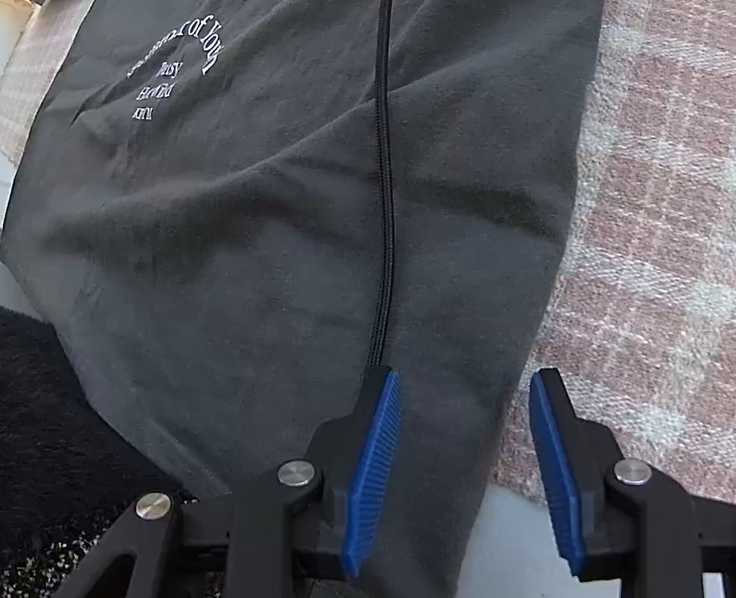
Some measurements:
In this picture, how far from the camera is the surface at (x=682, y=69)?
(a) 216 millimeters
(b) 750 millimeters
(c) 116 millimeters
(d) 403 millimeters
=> c
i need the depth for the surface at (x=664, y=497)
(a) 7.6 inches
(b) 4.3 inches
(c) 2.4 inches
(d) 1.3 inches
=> c
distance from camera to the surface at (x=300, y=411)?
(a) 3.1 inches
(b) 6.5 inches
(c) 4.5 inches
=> b
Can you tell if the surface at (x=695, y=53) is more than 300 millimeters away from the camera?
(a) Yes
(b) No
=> b
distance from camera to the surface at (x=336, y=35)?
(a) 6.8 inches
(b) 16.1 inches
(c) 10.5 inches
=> a
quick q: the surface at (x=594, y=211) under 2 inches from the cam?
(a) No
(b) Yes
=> a
